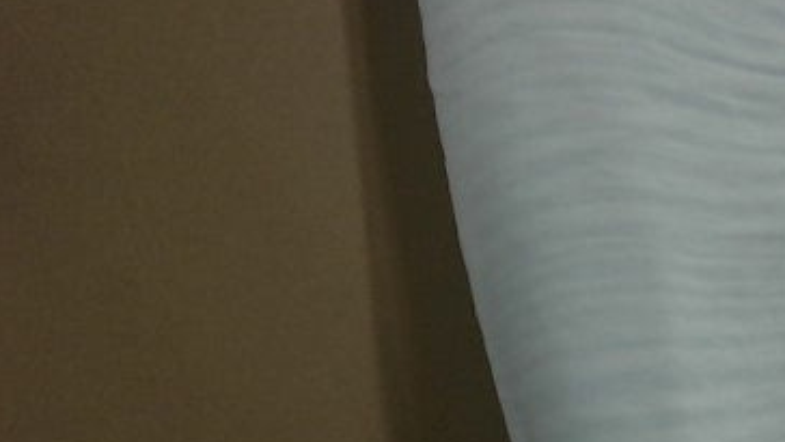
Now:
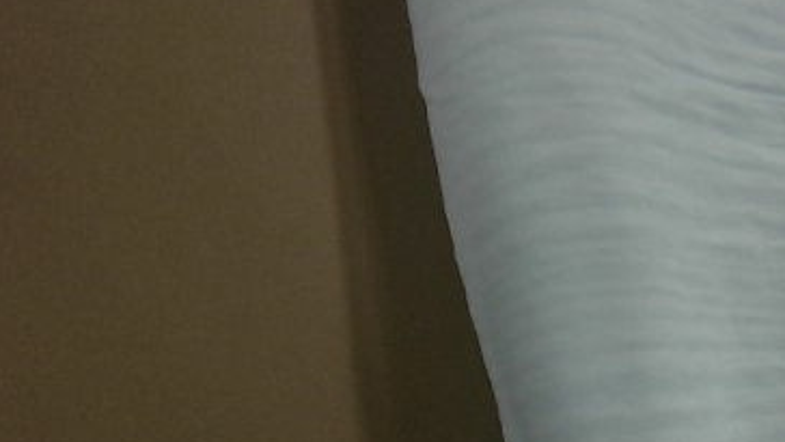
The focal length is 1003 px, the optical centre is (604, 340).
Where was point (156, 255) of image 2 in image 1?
[179, 244]
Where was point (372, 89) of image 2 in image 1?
[399, 74]
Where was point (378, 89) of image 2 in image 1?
[406, 74]
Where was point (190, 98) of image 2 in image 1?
[214, 82]
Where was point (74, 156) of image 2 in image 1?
[95, 141]
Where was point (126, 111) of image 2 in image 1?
[148, 95]
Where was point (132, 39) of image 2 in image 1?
[154, 22]
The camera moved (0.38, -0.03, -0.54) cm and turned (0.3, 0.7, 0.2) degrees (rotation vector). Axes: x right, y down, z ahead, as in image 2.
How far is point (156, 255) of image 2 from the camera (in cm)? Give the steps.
Same point in image 1: (179, 244)
Lens distortion: small
With the camera's turn undone = (179, 244) rotated by (-0.3, -0.7, -0.2) degrees = (164, 250)
Disparity in x = 164 - 156 = 8 px, too small to triangulate
Estimated depth ≈ 16.6 cm
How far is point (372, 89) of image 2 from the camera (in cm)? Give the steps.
Same point in image 1: (399, 74)
Lens distortion: small
With the camera's turn undone = (399, 74) rotated by (-0.3, -0.7, -0.2) degrees = (386, 80)
Disparity in x = 386 - 372 = 14 px
Pixels from centre = 386 - 604 = -218 px
Depth = (focal length * move right - pixels from centre * move ahead) / disparity = (1003 * 0.38 - (-218) * (-0.54)) / 14 = (381.14 - 117.72) / 14 = 263.42 / 14 = 18.8 cm
